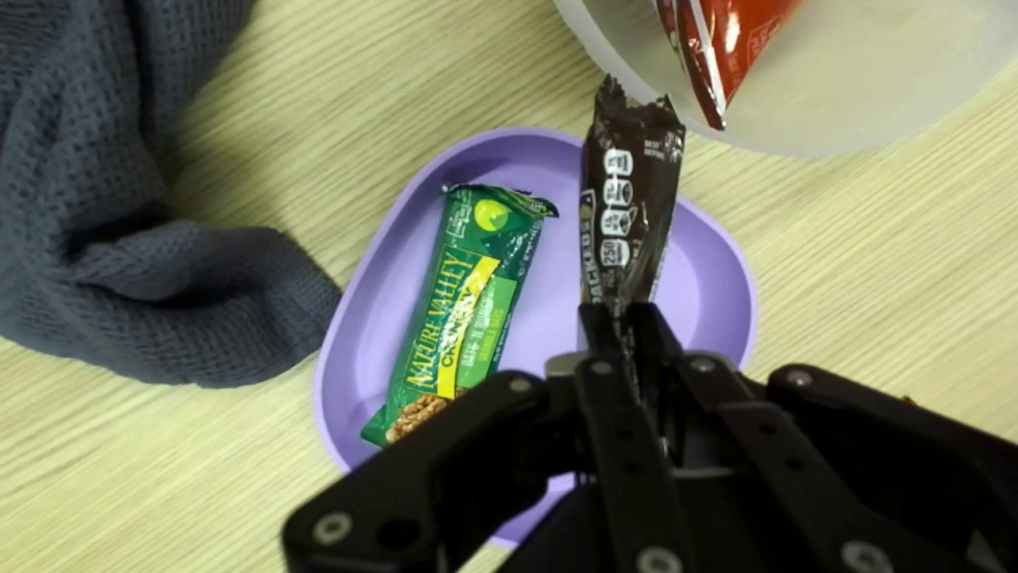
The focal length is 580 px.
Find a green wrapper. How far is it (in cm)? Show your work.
Location: (493, 217)
Endpoints: (415, 306), (505, 337)
Size in pixels = √((505 − 415)² + (337 − 306)²) = 95 px
True size ≈ 4.2 cm
Distance from the camera = focal length × true size / size in pixels = 580 × 4.2 / 95 = 25.6 cm
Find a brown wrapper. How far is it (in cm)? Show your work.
Location: (634, 146)
Endpoints: (579, 201), (672, 216)
Size in pixels = √((672 − 579)² + (216 − 201)²) = 94 px
True size ≈ 2.6 cm
Distance from the camera = focal length × true size / size in pixels = 580 × 2.6 / 94 = 16.0 cm
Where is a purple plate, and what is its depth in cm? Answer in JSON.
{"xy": [525, 157], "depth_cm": 26.8}
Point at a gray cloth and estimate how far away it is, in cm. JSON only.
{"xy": [157, 297], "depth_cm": 21.8}
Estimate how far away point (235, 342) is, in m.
0.239
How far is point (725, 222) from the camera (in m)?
0.302
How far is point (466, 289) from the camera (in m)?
0.251
